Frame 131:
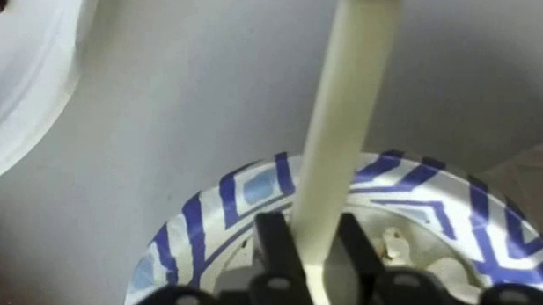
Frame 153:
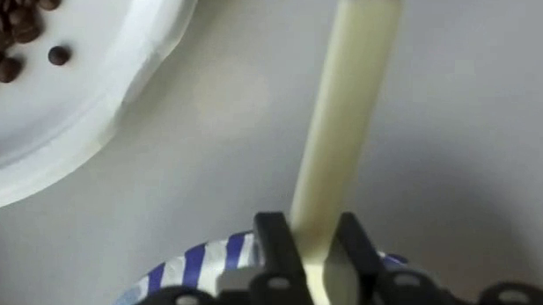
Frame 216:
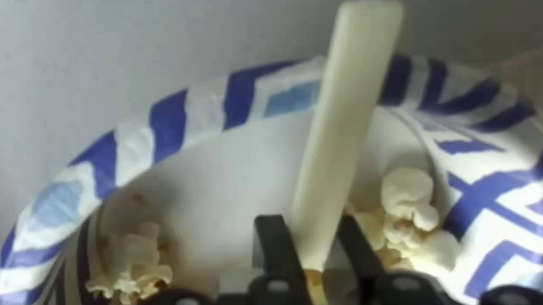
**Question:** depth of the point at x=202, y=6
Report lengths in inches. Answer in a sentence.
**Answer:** The camera's distance to the point at x=202, y=6 comes out to 5.5 in.

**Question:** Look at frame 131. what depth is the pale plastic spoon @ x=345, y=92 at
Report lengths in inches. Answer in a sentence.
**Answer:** Looking through the camera, the pale plastic spoon @ x=345, y=92 is about 5.4 in away.

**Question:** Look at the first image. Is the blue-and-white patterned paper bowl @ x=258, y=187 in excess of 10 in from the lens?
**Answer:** No.

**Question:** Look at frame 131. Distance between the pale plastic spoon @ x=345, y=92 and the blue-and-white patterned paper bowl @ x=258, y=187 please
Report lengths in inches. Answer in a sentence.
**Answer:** The Euclidean distance from the pale plastic spoon @ x=345, y=92 to the blue-and-white patterned paper bowl @ x=258, y=187 measures 2.6 in.

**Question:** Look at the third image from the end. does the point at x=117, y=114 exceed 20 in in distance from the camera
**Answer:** No.

